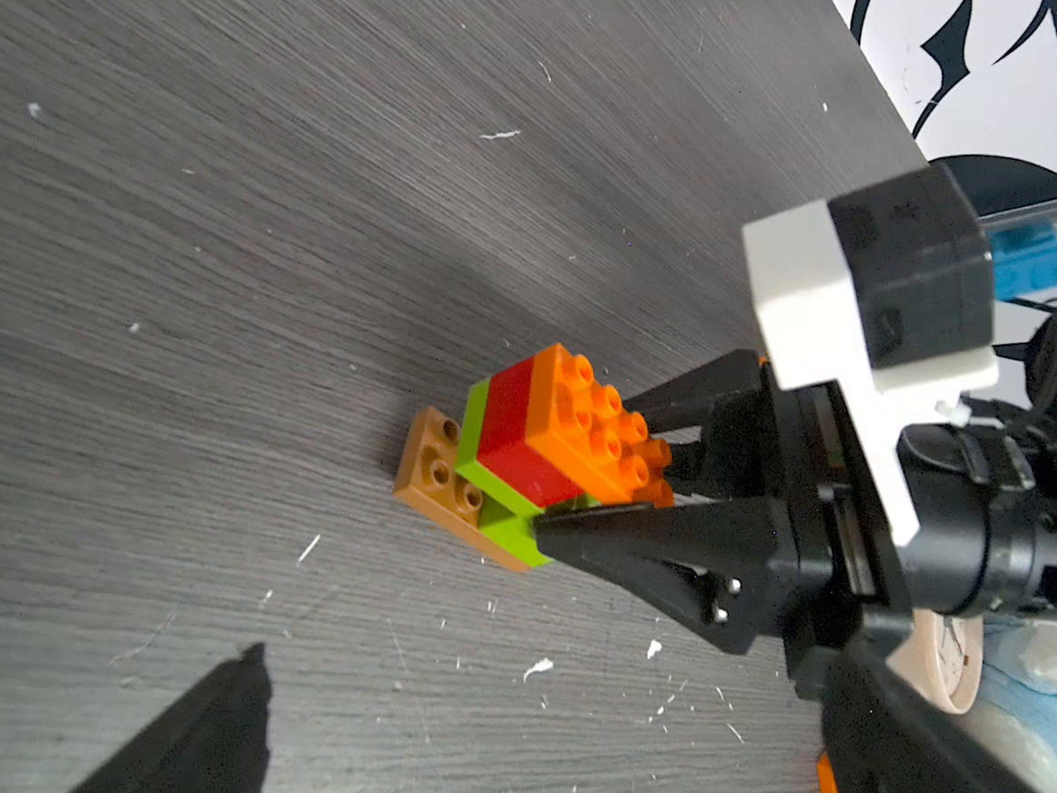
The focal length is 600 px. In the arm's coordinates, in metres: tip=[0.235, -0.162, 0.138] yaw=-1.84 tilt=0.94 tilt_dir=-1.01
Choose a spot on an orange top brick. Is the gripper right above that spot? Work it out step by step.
Orange top brick: pixel (592, 425)
Going straight down, the gripper lands at: (262, 586)
Gap right in the picture ≈ 0.066 m
Gap up in the picture ≈ 0.045 m
Picture right, in the arm's axes = (cos(yaw), sin(yaw)) = (cos(-1.84), sin(-1.84)) = (-0.266, -0.964)
Picture up, in the arm's axes = (-sin(yaw), cos(yaw)) = (0.964, -0.266)
Move = gap right × picture right + gap up × picture up = 0.066 × (-0.266, -0.964) + 0.045 × (0.964, -0.266) = (0.026, -0.076) m
New position = tip + move = (0.235, -0.162) + (0.026, -0.076) = (0.261, -0.238) m
Length of the move = √(0.026² + (-0.076)²) = 0.080 m
Lined up (within 0.02 m)? 0.080 ≥ 0.02, so no
